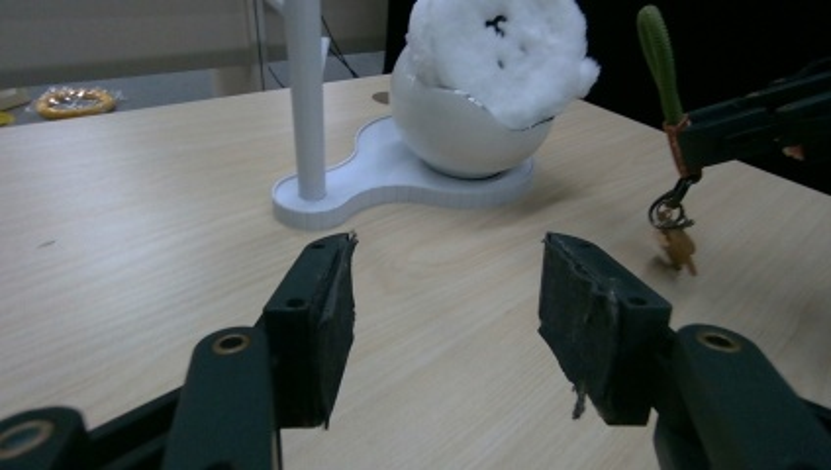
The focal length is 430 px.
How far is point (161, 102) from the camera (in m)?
2.018
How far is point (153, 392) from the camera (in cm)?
19.0
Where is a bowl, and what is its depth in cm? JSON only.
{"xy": [471, 126], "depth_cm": 29.6}
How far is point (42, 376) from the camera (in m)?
0.191
